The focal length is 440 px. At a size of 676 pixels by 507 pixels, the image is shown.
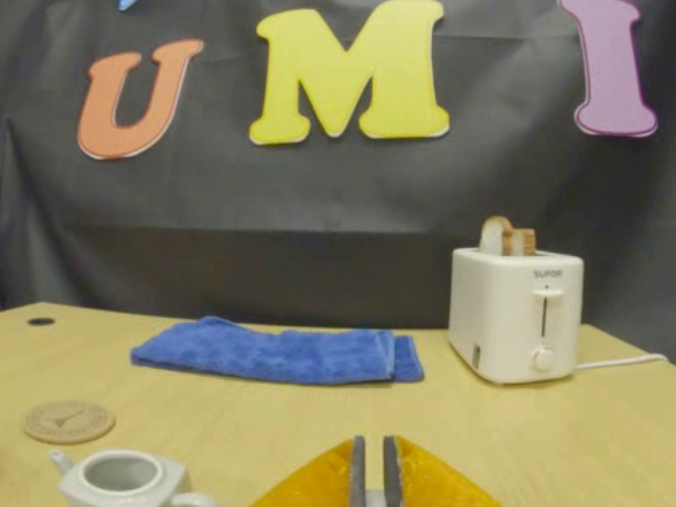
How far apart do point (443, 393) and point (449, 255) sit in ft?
1.060

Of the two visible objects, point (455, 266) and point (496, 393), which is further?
point (455, 266)

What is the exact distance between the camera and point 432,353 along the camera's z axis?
24.43 inches

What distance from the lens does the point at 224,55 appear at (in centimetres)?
83.0

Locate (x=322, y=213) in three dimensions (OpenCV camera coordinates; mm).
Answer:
(-26, -79, 765)

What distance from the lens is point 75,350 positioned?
0.566 meters

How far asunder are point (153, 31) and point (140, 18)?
0.302 ft

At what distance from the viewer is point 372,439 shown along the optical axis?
1.147 feet

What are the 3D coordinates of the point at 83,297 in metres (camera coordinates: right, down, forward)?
(-0.611, 0.107, 0.929)

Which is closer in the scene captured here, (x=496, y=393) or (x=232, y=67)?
(x=496, y=393)

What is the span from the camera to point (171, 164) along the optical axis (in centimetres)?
84.8

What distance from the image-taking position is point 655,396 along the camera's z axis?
1.227 feet

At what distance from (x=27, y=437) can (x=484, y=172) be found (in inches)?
28.82

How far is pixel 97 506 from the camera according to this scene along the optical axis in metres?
0.149

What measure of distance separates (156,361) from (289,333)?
0.196m

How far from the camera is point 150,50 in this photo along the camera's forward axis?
2.884 feet

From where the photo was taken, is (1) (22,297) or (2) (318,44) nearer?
(2) (318,44)

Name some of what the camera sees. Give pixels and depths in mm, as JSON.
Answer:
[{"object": "toaster", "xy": [515, 313], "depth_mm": 459}, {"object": "teapot", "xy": [130, 498], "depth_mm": 157}, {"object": "towel", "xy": [274, 352], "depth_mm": 556}, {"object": "coaster", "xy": [66, 420], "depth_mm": 326}]
